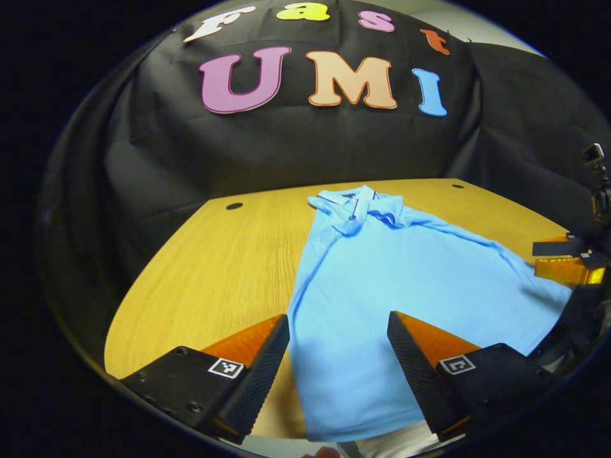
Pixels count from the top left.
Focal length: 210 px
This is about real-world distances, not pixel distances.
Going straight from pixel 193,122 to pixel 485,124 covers 111.4 cm.
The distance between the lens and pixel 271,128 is 58.3 cm.
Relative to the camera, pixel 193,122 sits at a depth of 52.1 cm.
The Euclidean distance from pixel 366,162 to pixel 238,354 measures 73.2 cm.
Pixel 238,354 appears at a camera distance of 8.6 cm.
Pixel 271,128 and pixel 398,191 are 46.6 cm apart.
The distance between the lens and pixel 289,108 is 55.3 cm.
